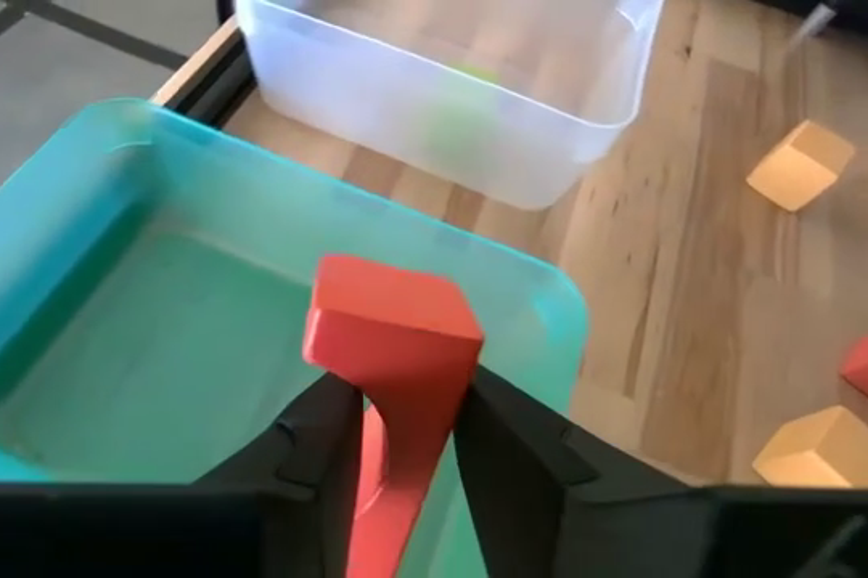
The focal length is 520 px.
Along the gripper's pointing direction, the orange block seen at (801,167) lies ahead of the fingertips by 177 mm.
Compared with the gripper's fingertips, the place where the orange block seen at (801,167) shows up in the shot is higher.
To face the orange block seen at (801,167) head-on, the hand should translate 214 mm to the right and 26 mm up.
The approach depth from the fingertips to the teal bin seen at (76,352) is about 88 mm.
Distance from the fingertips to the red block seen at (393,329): 31 mm.
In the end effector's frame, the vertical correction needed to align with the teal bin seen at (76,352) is 37 mm down.
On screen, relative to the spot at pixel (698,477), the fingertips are higher.
